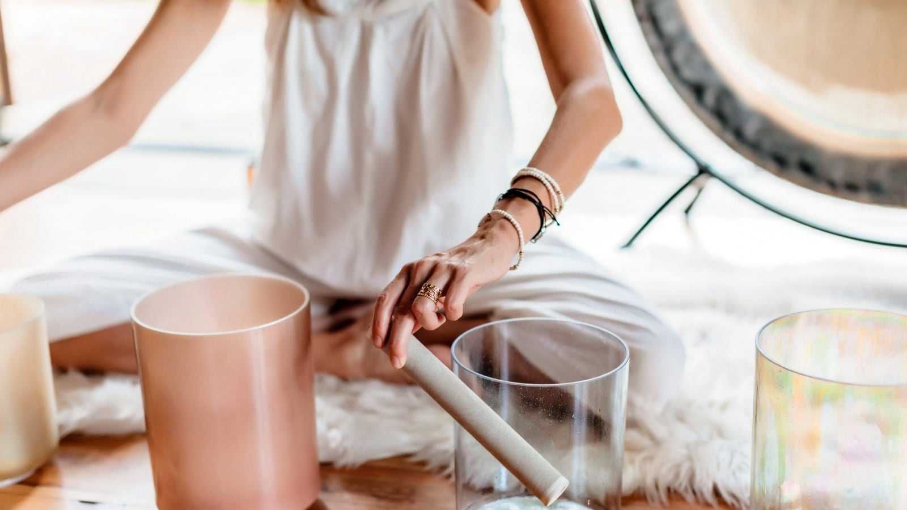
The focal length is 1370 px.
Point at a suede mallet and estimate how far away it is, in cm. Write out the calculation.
Position in the image: (483, 424)
Endpoints: (370, 331), (559, 496)
Span in the image = sqrt((559 - 370)^2 + (496 - 331)^2) = 251 px
True span ≈ 21.7 cm
Distance from the camera = focal length * true span / span in the image = 1370 * 21.7 / 251 = 118.4 cm
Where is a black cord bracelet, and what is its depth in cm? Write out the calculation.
Position in the image: (538, 207)
Endpoints: (512, 188), (558, 225)
Span in the image = sqrt((558 - 512)^2 + (225 - 188)^2) = 59 px
True span ≈ 6.2 cm
Distance from the camera = focal length * true span / span in the image = 1370 * 6.2 / 59 = 144.0 cm
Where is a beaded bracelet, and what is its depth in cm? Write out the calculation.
Position in the image: (515, 226)
Endpoints: (496, 209), (521, 262)
Span in the image = sqrt((521 - 496)^2 + (262 - 209)^2) = 59 px
True span ≈ 6.0 cm
Distance from the camera = focal length * true span / span in the image = 1370 * 6.0 / 59 = 139.3 cm
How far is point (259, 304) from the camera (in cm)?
150.3
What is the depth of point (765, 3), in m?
2.129
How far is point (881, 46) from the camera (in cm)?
204.8
